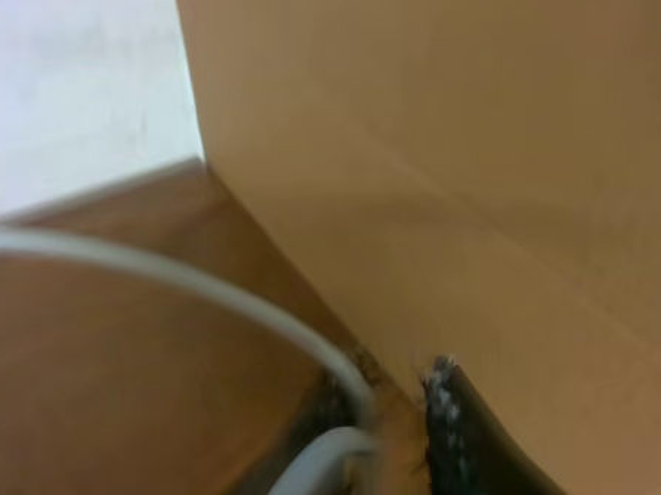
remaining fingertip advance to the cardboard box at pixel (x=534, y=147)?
~9.6 cm
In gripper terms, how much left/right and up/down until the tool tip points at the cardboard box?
right: 5.4 cm, up: 2.6 cm
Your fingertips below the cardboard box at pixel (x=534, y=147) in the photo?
yes
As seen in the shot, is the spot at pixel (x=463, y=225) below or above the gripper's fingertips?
above
